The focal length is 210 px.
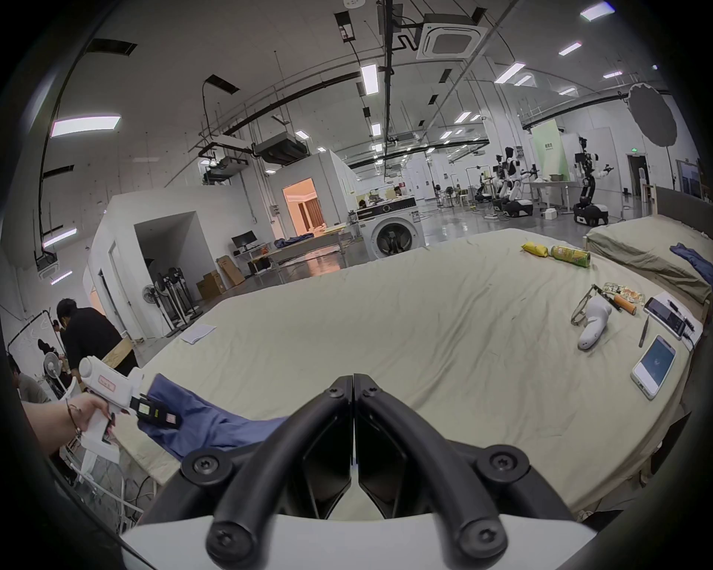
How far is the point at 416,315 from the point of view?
525mm

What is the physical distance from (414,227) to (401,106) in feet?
24.992

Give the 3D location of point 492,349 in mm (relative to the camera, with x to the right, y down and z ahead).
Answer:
(253, 120, 332)

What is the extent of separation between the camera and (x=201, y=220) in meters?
4.417

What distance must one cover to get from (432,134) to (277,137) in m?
5.838

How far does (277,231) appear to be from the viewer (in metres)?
6.522

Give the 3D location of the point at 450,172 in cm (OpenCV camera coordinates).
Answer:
(360.5, -434.3, 687.9)

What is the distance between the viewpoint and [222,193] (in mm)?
5209

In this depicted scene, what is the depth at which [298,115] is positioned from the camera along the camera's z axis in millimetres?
5936

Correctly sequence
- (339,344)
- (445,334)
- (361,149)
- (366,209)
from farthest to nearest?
1. (361,149)
2. (366,209)
3. (339,344)
4. (445,334)

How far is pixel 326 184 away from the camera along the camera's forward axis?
20.660 feet

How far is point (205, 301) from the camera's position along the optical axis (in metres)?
4.579

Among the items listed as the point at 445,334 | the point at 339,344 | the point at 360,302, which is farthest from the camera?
the point at 360,302

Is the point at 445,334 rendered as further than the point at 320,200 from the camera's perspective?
No

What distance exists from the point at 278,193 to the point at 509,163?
267.19 inches

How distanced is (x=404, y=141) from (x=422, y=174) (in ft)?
5.197

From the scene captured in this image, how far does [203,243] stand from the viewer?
4.542 m

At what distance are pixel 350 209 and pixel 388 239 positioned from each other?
16.739ft

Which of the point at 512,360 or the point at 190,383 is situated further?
the point at 190,383

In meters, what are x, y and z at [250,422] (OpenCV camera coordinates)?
(-0.201, 0.259, 0.310)

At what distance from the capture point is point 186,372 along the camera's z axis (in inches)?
20.91

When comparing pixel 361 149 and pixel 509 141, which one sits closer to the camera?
pixel 509 141

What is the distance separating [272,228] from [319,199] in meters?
1.779
